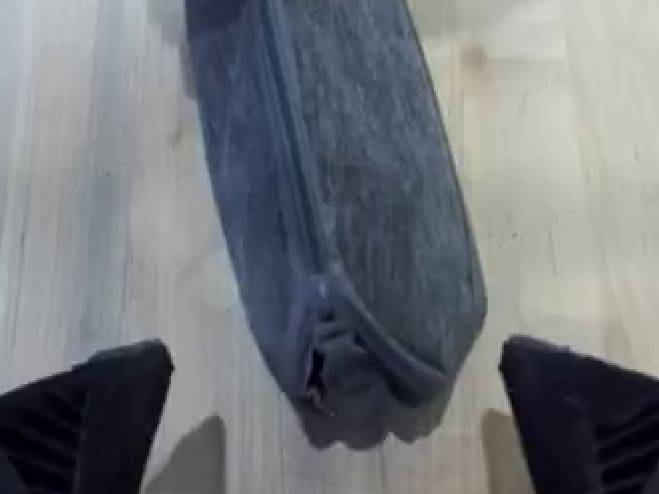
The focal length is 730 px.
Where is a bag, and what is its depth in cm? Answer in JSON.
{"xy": [325, 134], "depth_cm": 21.7}
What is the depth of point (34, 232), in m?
0.298
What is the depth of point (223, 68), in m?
0.251
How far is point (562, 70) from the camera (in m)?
0.306
